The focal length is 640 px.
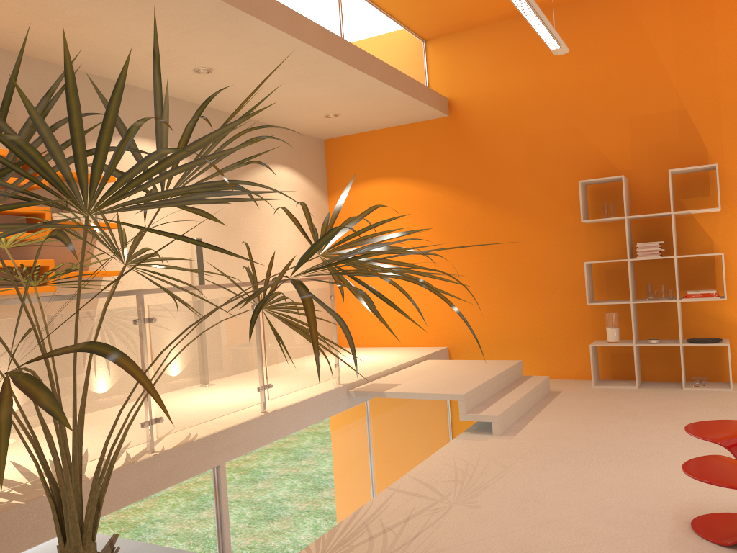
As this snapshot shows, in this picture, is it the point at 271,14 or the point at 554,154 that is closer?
the point at 271,14

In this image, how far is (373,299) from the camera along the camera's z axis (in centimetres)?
772

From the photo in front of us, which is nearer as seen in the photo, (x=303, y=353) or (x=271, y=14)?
(x=271, y=14)

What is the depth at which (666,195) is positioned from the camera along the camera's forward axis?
6.16 meters

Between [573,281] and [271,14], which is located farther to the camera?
[573,281]

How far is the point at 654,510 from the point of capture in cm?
312

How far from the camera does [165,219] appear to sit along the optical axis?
18.3 feet

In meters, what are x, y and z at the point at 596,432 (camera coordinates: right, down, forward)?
(1.64, 1.12, 4.58)

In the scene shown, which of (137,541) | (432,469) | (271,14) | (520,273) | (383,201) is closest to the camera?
(137,541)

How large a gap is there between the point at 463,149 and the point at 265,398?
12.2 feet

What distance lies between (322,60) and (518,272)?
3167mm

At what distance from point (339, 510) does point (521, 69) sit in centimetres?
477

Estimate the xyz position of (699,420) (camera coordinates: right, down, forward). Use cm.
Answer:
(245, 106, 472)

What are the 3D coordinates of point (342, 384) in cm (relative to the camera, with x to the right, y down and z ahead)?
(-22, 89, 526)

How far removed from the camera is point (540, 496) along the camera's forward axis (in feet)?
11.2

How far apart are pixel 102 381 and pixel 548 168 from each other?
5.01 metres

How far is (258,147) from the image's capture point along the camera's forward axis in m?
6.79

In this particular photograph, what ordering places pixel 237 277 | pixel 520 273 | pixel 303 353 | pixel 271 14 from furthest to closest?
pixel 520 273 → pixel 237 277 → pixel 303 353 → pixel 271 14

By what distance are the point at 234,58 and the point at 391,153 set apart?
297 centimetres

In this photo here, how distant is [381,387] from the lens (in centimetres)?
531

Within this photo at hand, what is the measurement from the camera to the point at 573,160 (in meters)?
6.55

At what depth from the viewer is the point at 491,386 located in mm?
5348

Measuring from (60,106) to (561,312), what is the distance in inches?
196
